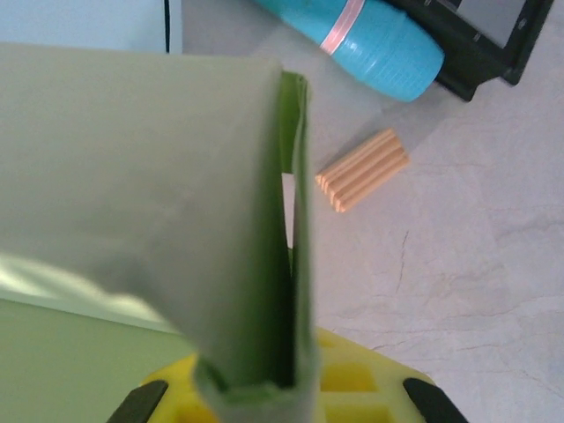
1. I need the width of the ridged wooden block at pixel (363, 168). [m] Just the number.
0.030
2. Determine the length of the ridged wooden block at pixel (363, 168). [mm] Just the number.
63
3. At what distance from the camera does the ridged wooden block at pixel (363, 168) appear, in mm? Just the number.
228
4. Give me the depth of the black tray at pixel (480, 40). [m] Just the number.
0.215
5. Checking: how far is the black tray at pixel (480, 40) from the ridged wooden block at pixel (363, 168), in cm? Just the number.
10.7
